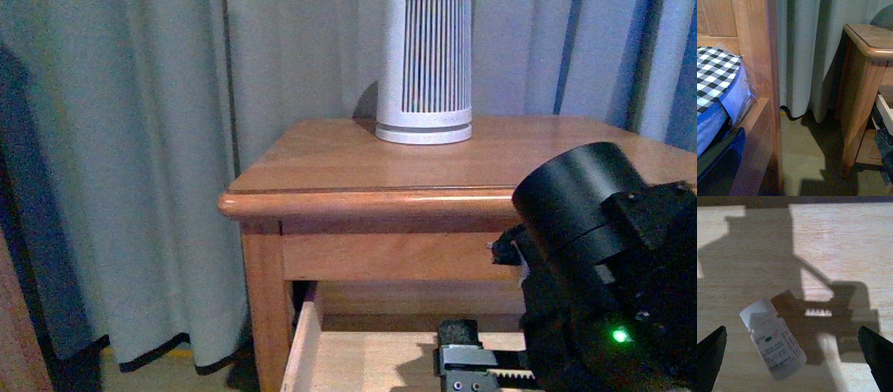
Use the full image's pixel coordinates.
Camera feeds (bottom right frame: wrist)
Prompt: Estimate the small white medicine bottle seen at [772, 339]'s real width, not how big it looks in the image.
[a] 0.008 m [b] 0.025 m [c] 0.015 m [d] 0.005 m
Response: [b] 0.025 m

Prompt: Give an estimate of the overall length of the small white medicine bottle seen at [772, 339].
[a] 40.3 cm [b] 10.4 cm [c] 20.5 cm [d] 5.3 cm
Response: [d] 5.3 cm

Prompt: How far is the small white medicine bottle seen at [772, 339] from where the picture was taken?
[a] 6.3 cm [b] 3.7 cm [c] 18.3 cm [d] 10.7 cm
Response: [d] 10.7 cm

